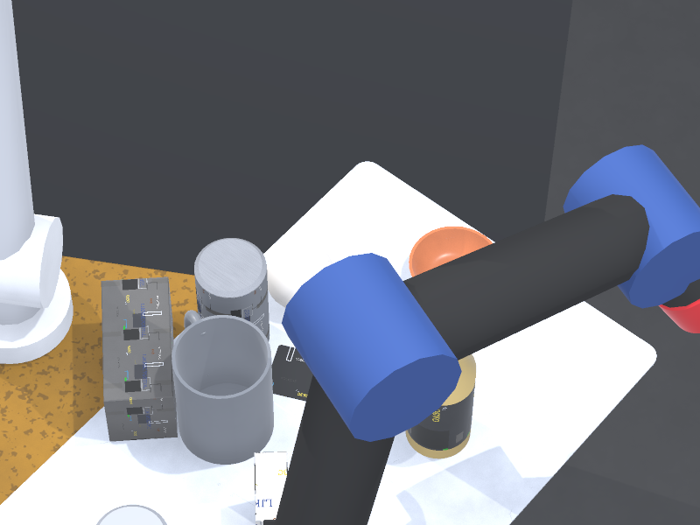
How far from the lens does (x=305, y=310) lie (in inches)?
60.49

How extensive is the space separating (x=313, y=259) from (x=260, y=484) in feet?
0.85

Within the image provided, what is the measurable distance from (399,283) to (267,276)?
567 millimetres

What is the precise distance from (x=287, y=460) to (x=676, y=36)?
1.69 metres

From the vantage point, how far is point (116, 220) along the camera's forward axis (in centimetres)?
280.7

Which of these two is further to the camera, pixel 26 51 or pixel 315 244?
pixel 26 51

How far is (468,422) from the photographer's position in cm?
209.4

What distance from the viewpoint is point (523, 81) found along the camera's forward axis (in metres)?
2.46

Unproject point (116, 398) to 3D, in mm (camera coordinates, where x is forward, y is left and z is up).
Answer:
(2069, 209, -122)

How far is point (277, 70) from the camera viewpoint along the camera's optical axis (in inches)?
99.14

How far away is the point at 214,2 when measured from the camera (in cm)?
244.3

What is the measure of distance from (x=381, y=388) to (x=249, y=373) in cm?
64.3

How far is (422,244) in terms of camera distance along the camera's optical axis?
223.1 centimetres

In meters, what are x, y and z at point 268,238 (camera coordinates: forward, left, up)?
(2.782, 0.099, 0.029)

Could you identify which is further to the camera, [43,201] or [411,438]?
[43,201]

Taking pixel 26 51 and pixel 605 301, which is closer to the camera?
pixel 26 51

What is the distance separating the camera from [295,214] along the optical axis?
2732 mm
